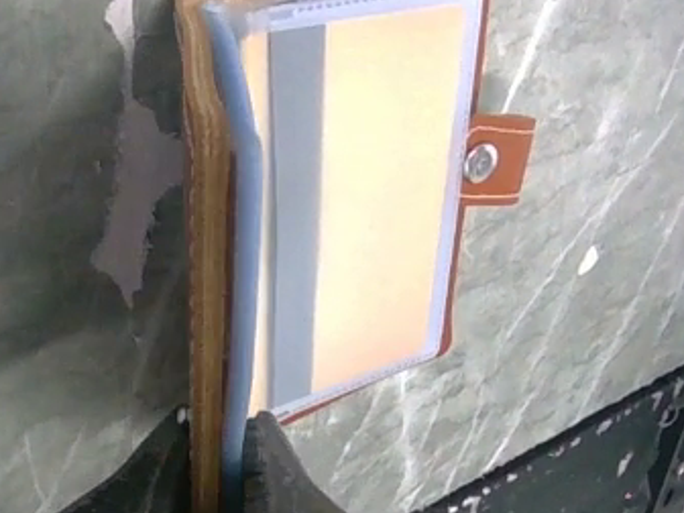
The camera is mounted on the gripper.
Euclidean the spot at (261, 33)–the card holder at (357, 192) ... 47 mm
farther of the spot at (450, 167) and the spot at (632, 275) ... the spot at (632, 275)
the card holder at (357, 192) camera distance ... 194 mm
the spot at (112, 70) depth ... 150 mm
